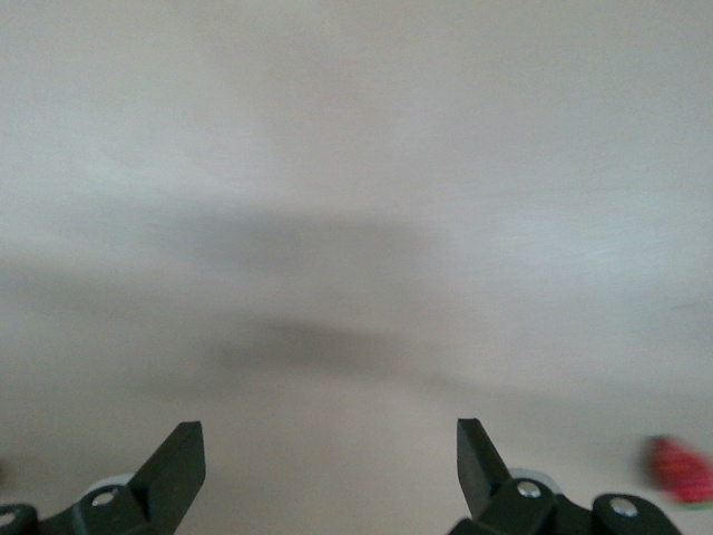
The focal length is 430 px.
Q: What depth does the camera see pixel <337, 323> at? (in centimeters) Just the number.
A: 28.0
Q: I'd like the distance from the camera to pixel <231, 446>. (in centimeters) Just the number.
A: 29.6
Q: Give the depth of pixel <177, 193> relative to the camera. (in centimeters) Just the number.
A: 28.5
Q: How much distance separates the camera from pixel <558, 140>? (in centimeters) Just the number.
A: 25.2
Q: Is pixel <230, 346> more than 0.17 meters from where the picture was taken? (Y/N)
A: Y.
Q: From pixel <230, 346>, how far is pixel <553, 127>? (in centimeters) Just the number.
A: 24.5
